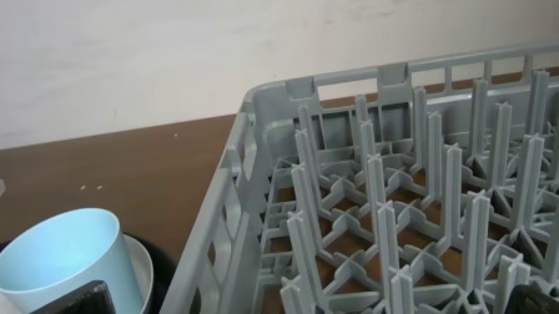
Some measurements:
Which one is closer up, the spot at pixel [150, 148] or the spot at pixel [484, 87]?
1. the spot at pixel [484, 87]
2. the spot at pixel [150, 148]
Answer: 1
Report the depth value at the spot at pixel [147, 72].
1. 2838 millimetres
2. 632 millimetres
3. 1339 millimetres
Answer: 2
I need to know: is the spot at pixel [484, 143] over 200 millimetres from the camera?
1. No
2. Yes
Answer: 2
Which is further into the scene, the spot at pixel [497, 213] or the spot at pixel [393, 109]?
1. the spot at pixel [497, 213]
2. the spot at pixel [393, 109]
Answer: 2
If I drew a straight line from the spot at pixel [147, 72] to the spot at pixel [484, 143], how long would it be?
1. 485 millimetres
2. 233 millimetres
Answer: 1
